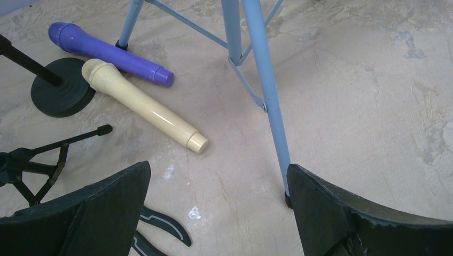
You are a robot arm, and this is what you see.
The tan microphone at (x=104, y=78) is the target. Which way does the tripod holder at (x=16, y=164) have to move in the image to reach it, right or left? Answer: right
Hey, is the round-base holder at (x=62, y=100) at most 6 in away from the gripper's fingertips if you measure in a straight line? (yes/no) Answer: no
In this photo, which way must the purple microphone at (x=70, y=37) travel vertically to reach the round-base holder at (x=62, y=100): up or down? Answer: down
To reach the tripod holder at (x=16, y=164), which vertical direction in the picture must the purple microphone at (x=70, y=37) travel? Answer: down
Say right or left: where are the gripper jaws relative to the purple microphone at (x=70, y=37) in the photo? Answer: right
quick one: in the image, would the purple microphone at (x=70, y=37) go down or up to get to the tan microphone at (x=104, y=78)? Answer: down
